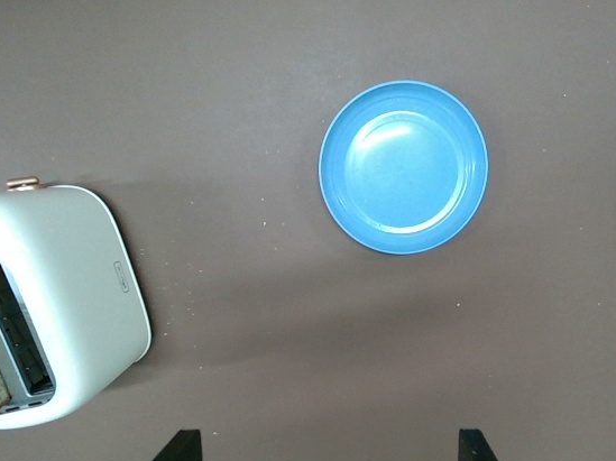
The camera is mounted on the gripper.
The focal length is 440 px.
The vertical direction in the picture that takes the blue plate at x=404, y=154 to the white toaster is down.
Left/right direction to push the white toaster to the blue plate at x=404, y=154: right.
